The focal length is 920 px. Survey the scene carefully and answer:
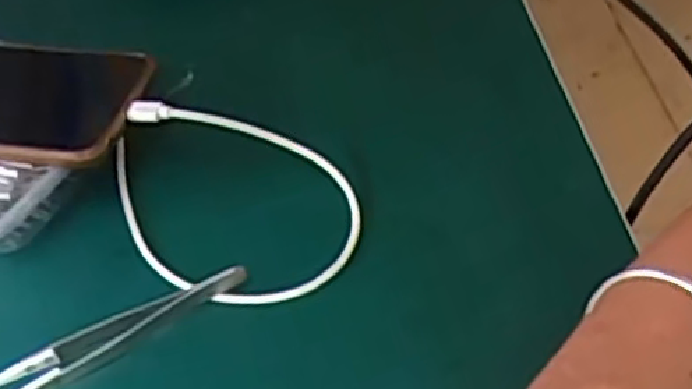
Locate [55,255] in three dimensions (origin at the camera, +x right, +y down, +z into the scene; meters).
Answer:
(-0.144, 0.030, 0.461)

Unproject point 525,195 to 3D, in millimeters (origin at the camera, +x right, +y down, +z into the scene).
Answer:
(85, 1, 433)

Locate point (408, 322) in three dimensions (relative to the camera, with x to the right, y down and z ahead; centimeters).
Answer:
(2.7, 5.6, 40.2)

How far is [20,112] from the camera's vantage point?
2.067 feet

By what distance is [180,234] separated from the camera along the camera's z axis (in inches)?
18.17

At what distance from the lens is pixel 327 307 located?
16.09 inches

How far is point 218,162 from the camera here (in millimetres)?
458

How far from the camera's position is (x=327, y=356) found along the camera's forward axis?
15.75 inches

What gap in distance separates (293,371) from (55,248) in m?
0.145

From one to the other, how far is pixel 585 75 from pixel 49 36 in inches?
50.39

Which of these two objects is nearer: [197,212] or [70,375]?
[70,375]

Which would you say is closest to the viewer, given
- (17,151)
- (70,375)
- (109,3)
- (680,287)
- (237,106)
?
(680,287)

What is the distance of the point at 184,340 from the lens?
404 millimetres

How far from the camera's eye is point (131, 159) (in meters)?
0.461

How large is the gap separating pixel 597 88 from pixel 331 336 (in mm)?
1393

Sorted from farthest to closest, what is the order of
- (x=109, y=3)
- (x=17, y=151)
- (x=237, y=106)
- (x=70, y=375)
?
1. (x=109, y=3)
2. (x=237, y=106)
3. (x=17, y=151)
4. (x=70, y=375)

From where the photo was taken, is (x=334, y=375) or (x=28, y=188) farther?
(x=28, y=188)

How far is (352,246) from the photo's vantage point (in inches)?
16.52

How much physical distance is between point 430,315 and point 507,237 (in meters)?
0.051

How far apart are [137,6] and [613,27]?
4.382 feet

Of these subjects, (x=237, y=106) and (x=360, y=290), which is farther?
(x=237, y=106)

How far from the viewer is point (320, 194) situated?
45.0cm

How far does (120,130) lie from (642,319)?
0.265m
